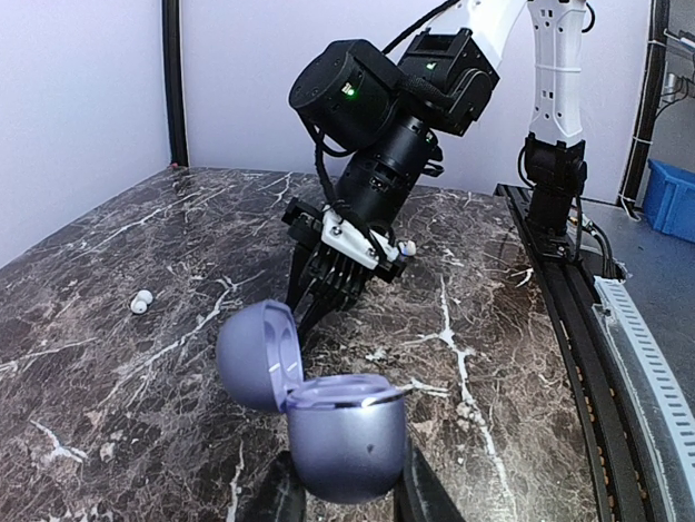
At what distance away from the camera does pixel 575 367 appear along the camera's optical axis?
29.0 centimetres

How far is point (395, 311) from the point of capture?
36.2cm

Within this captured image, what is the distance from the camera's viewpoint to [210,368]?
11.20 inches

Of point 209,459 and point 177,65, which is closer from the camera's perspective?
point 209,459

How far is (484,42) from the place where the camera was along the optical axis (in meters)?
0.277

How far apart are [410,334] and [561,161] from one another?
312 millimetres

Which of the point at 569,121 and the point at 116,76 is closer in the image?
the point at 569,121

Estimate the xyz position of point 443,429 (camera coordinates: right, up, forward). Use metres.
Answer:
(0.067, -0.117, 0.244)

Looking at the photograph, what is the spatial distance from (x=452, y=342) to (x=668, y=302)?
0.327m

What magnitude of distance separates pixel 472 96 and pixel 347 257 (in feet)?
0.566

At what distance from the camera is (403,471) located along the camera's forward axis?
7.7 cm

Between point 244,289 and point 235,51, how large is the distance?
1.944 ft

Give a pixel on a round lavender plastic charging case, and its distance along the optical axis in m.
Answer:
[334,434], 0.070 m

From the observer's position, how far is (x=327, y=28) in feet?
2.137

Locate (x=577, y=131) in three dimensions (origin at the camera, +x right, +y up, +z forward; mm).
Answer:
(300, 168, 415)

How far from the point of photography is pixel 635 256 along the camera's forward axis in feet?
1.558

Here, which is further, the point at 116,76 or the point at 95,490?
the point at 116,76

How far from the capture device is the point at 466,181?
2.450 feet
